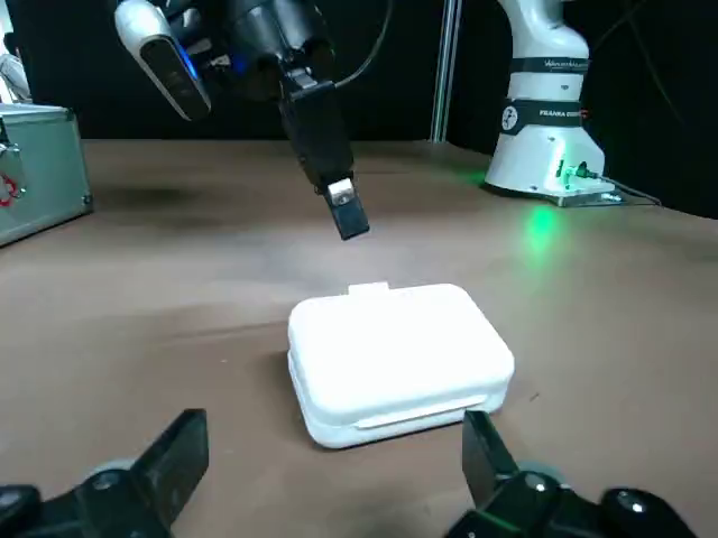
Straight-line range from the fingertips to the box at column 393, row 360: 6.0 centimetres.
